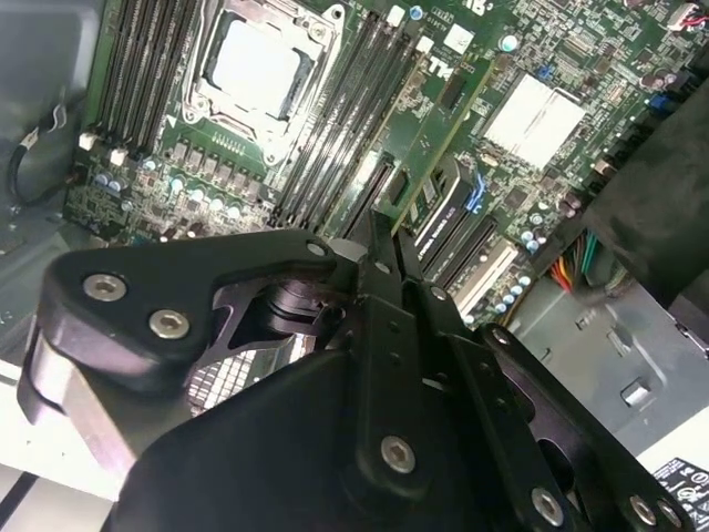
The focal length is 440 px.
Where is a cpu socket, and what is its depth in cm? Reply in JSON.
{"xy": [267, 55], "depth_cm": 25.0}
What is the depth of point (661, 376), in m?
0.205
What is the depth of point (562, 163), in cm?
27.9
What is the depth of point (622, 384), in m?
0.223
